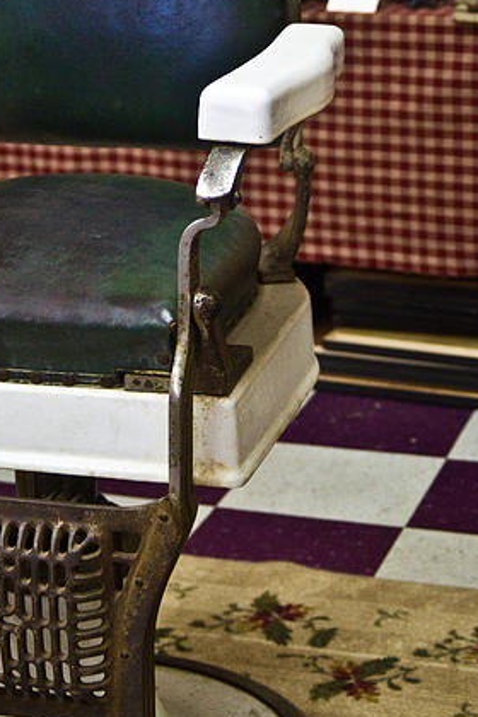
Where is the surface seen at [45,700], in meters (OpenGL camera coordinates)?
(-0.21, -0.36, -1.85)

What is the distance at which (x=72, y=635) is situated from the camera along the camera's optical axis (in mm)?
1813

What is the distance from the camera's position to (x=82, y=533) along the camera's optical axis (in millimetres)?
1797

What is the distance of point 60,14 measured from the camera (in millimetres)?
2074

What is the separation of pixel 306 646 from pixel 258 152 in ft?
3.93

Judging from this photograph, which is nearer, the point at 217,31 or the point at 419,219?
the point at 217,31

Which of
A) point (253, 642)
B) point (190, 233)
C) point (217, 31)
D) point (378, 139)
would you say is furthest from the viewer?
point (378, 139)

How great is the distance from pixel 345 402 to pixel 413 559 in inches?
29.0

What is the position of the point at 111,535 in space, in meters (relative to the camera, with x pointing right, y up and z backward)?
(-0.13, -0.18, -1.79)

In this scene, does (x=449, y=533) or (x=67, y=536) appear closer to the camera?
(x=67, y=536)

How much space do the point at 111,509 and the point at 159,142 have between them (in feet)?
1.69

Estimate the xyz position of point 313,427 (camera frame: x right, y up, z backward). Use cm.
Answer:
(14, -13, -336)

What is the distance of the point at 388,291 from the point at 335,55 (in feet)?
5.26

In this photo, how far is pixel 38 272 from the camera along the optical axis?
69.9 inches

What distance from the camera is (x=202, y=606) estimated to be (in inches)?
104

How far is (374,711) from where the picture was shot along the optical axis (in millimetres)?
2340

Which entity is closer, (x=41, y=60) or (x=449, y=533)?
(x=41, y=60)

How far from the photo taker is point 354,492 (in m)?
3.06

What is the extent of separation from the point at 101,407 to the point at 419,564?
117 centimetres

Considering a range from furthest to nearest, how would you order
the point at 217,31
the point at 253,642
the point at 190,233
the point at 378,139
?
the point at 378,139 → the point at 253,642 → the point at 217,31 → the point at 190,233

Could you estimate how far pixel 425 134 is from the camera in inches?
131

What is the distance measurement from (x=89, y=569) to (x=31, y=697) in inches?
6.3

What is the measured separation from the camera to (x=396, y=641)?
2.53 m
